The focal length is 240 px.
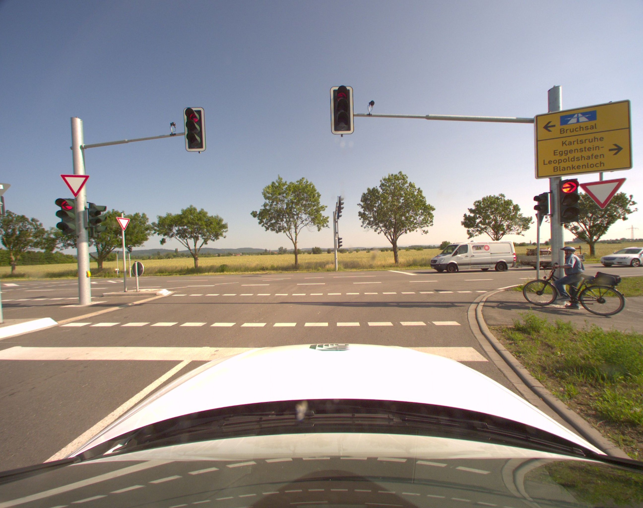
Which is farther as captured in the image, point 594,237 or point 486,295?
point 594,237

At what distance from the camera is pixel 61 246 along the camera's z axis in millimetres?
35777

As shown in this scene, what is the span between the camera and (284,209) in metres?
32.1

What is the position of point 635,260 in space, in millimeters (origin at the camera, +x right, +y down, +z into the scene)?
(23250, 618, 18067)

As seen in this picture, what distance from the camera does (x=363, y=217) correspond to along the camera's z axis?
3431 cm

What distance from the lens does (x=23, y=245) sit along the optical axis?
37.8m

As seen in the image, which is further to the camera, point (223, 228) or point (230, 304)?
point (223, 228)

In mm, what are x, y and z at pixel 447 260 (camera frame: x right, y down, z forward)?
(8940, 605, 17720)

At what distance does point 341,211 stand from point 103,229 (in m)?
16.9

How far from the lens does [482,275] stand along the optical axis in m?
14.8

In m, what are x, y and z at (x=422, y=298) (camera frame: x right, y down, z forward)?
(3.19, 1.48, 7.95)

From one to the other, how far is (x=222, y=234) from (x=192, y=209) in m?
5.58

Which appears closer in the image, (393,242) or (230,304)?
(230,304)

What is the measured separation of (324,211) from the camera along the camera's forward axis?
3368cm

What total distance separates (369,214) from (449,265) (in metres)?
21.5

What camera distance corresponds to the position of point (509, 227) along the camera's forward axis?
107 ft

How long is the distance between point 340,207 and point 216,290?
11452 mm

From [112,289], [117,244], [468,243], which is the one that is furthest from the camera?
[117,244]

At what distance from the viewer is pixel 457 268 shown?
17.7 metres

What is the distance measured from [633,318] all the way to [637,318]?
2.3 inches

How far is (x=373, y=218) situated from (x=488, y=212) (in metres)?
15.6

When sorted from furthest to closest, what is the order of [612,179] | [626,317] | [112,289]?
1. [112,289]
2. [612,179]
3. [626,317]

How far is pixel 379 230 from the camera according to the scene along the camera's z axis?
123 feet
